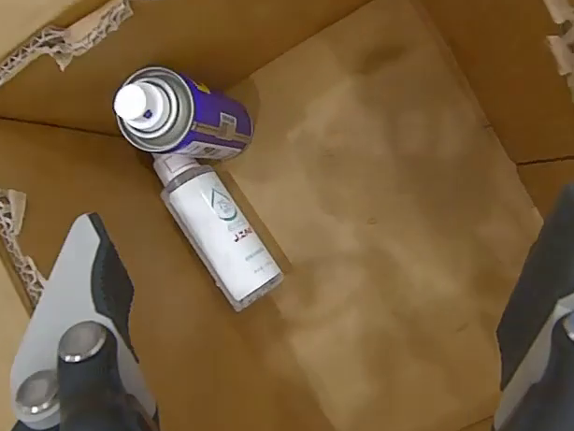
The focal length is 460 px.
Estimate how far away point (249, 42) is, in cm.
26.8
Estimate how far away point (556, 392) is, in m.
0.069
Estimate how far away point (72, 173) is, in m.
0.230
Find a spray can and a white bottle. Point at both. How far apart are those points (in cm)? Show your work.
Spray can: pixel (165, 112), depth ≈ 22.0 cm
White bottle: pixel (240, 263), depth ≈ 28.0 cm
Gap across the image ≈ 8.8 cm
Depth gap = 28.0 - 22.0 = 6.0 cm
Straight-line distance = √(gap across the image² + depth gap²) = √(8.8² + 6.0²) = 10.7 cm
